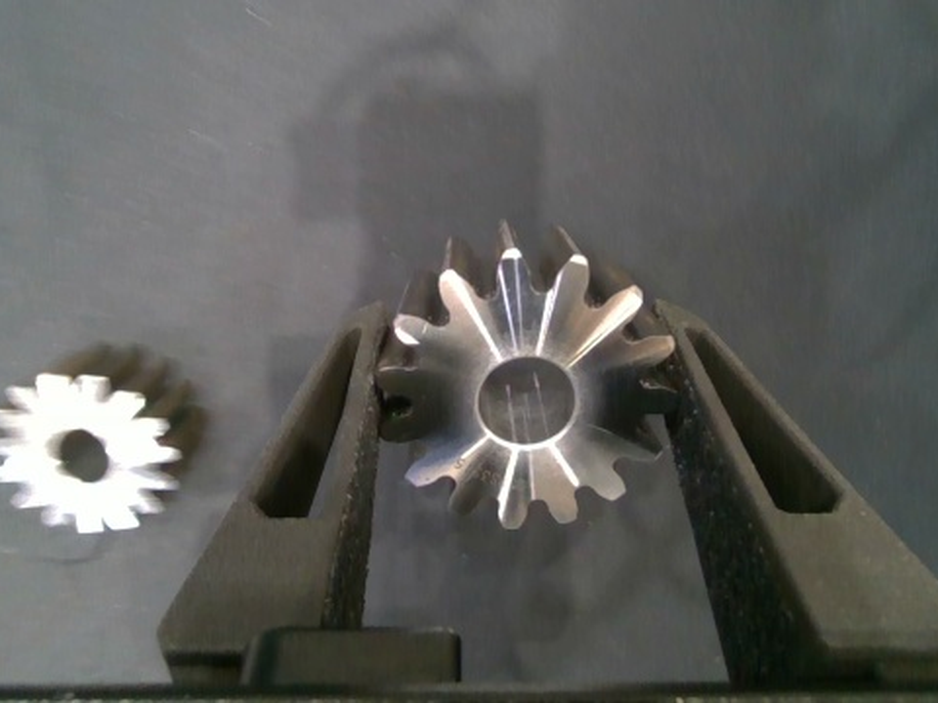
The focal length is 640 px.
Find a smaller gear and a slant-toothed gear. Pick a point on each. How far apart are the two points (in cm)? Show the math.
Smaller gear: pixel (100, 426), depth ≈ 14.7 cm
Slant-toothed gear: pixel (520, 387), depth ≈ 10.3 cm
Gap across the image ≈ 9.4 cm
Depth gap = 14.7 - 10.3 = 4.4 cm
Total distance = √(gap across the image² + depth gap²) = √(9.4² + 4.4²) = 10.4 cm
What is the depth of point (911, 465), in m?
0.19
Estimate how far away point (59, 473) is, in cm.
15.0
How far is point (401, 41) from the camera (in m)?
0.15
